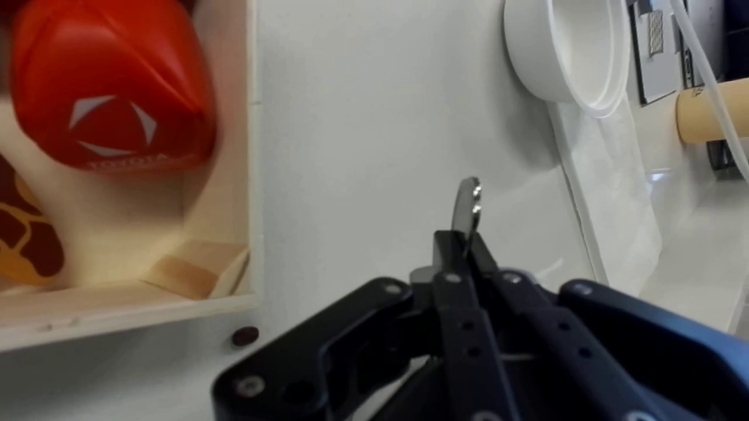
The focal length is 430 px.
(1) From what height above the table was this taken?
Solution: 18.2 centimeters
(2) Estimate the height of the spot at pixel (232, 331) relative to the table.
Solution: 0.0 centimeters
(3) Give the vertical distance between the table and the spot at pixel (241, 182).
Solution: 5.6 centimeters
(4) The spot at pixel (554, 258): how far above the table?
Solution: 0.0 centimeters
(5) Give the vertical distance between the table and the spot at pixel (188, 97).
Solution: 5.6 centimeters
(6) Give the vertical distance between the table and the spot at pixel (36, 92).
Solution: 4.7 centimeters
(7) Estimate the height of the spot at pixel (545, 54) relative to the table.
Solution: 4.3 centimeters
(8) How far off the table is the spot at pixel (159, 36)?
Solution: 5.4 centimeters
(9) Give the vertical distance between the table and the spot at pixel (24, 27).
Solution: 4.5 centimeters
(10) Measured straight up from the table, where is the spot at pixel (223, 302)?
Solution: 6.2 centimeters
